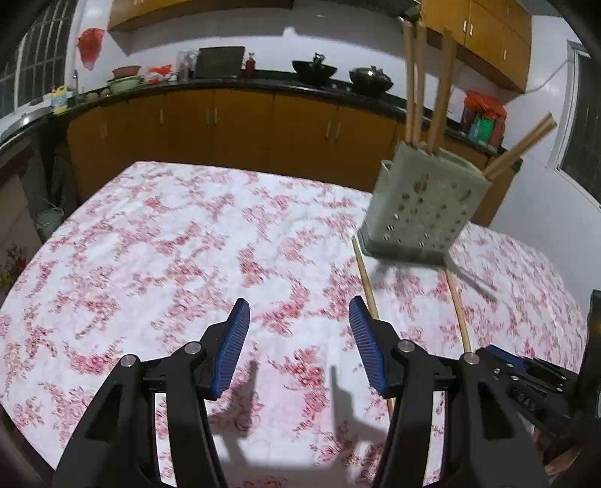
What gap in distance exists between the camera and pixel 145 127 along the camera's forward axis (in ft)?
4.145

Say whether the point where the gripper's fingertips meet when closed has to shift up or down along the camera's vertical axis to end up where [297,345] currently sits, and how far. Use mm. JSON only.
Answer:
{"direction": "down", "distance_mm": 50}

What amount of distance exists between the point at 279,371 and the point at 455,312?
8.55 inches

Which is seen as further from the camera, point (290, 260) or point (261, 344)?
point (290, 260)

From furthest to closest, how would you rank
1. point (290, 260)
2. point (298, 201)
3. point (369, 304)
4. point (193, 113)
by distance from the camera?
point (193, 113), point (298, 201), point (290, 260), point (369, 304)

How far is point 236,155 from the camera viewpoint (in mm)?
1416

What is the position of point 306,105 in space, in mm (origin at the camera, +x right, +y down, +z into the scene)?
(38, -815, 1193)

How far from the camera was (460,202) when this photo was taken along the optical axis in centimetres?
22.6

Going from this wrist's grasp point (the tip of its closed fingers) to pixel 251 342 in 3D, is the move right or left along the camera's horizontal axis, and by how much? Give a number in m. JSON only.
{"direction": "left", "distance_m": 0.039}

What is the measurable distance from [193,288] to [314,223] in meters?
0.182

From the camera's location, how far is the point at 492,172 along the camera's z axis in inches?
7.50

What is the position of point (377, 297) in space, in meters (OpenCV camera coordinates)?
(0.083, 0.057, 0.233)

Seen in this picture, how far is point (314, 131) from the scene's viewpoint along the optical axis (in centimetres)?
129.2

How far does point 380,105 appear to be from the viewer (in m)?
1.153

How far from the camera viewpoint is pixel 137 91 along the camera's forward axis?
1078mm

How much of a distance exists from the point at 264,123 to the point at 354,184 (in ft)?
2.333

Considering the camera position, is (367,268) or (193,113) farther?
(193,113)

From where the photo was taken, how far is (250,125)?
1288mm

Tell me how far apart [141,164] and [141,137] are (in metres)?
1.413

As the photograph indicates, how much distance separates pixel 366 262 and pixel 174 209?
0.874ft

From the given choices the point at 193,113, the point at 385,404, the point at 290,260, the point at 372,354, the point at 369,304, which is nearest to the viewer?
the point at 372,354

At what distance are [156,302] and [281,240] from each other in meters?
0.159

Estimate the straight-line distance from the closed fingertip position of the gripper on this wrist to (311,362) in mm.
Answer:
73

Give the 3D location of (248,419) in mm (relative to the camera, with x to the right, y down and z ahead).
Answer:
(-36, 124, 125)

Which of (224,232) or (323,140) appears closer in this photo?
(224,232)

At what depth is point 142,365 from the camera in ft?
0.206

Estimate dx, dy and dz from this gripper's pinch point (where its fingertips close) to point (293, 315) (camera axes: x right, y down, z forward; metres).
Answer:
(-0.006, 0.030, 0.072)
